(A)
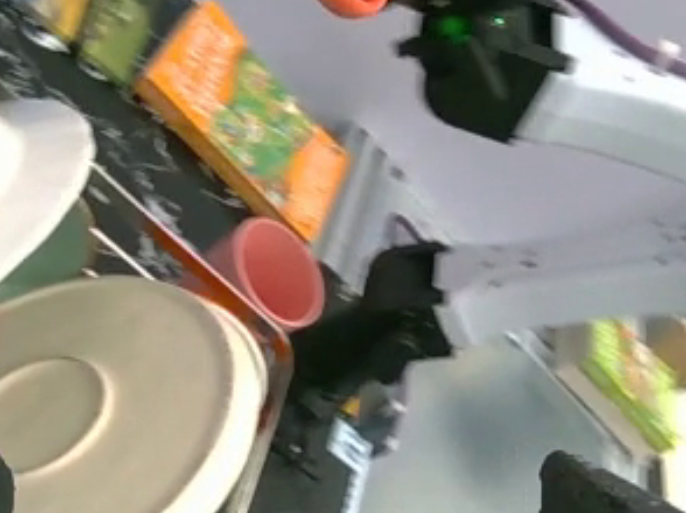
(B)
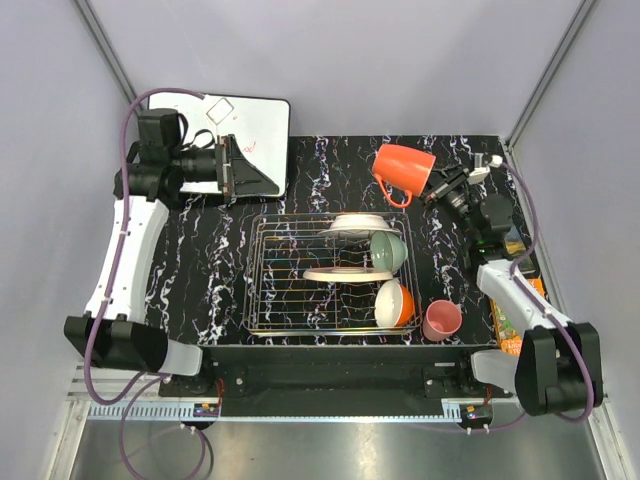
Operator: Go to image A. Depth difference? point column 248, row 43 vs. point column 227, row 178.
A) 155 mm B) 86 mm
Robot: A)
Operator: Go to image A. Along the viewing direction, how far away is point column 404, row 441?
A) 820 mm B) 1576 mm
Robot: A)
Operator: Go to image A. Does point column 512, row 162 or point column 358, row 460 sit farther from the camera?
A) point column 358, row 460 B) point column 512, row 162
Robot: B)
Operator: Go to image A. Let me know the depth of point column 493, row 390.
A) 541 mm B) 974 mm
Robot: B)
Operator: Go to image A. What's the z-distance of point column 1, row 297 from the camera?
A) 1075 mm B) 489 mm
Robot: B)
